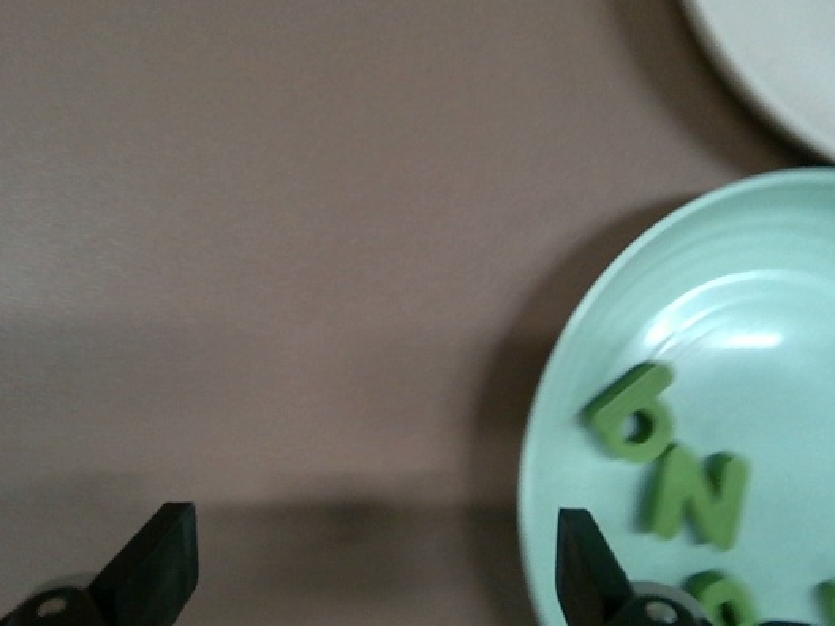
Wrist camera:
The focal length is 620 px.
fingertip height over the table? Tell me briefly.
The fingertips are 3.4 centimeters off the table.
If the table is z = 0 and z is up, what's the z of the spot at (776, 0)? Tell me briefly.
The spot at (776, 0) is 0.0 centimeters above the table.
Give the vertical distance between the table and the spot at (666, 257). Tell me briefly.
Relative to the table, the height of the spot at (666, 257) is 1.7 centimeters.
